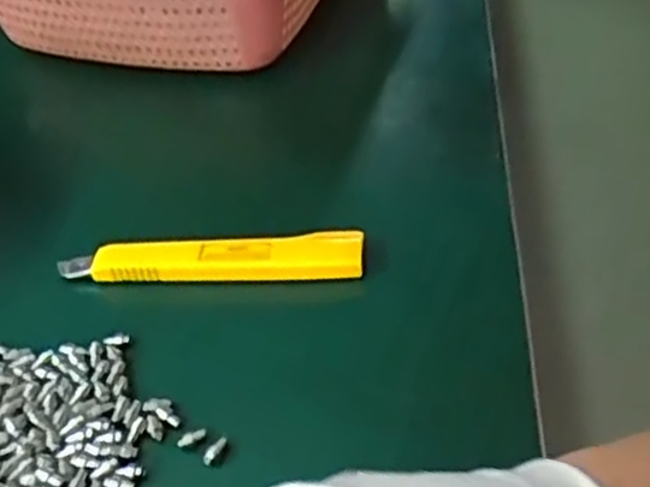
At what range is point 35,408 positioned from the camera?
11.96 inches

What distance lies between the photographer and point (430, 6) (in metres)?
0.513

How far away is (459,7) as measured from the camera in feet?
1.638

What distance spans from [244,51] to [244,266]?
0.155 m

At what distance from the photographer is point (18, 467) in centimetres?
28.7

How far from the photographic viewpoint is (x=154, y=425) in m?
0.295

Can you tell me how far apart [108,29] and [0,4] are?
0.067 meters

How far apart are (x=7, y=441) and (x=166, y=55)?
236 millimetres

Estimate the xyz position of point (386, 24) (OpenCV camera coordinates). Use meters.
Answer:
(0.039, -0.136, 0.499)

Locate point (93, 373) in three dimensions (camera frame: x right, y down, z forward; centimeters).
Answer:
(-8.6, 4.9, 31.5)

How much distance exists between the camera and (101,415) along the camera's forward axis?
0.300 meters

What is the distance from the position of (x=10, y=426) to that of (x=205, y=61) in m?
0.229

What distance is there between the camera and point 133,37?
1.462 ft

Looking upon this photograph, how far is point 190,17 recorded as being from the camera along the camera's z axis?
1.402ft

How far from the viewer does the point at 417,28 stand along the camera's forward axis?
50.0cm

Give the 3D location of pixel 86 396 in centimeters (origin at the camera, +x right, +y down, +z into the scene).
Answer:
(-8.7, 5.6, 30.8)
